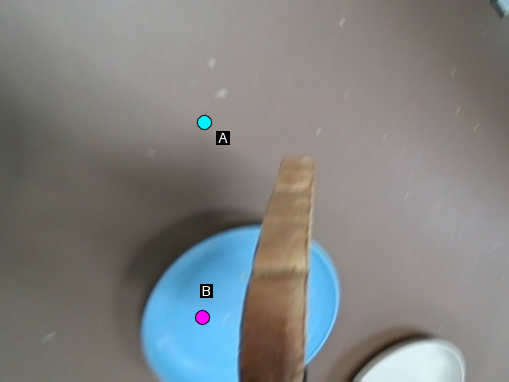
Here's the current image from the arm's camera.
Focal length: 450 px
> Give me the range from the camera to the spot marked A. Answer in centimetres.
39.2 cm
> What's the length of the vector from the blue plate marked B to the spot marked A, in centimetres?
19.5 cm
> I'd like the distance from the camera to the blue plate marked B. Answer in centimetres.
44.9 cm
